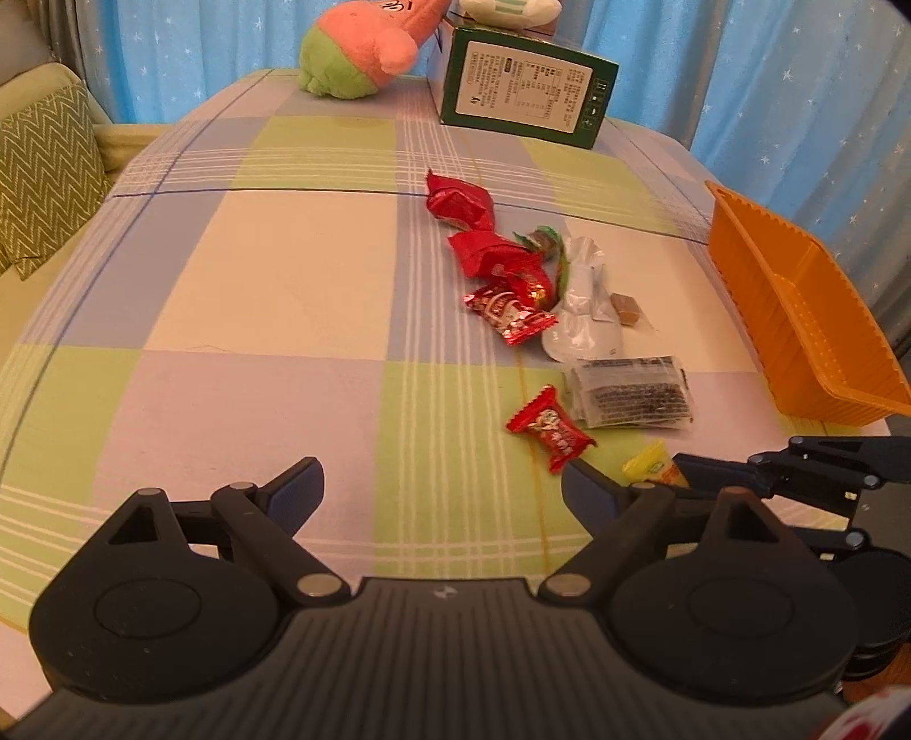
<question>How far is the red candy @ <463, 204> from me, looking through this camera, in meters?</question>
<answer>Roughly 0.296 meters</answer>
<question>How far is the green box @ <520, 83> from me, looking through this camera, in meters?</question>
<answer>Roughly 0.409 meters</answer>
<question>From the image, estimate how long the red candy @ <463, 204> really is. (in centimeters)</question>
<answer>Roughly 5.1 centimeters</answer>
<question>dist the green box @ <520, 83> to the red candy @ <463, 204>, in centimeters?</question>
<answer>Roughly 24.5 centimeters</answer>
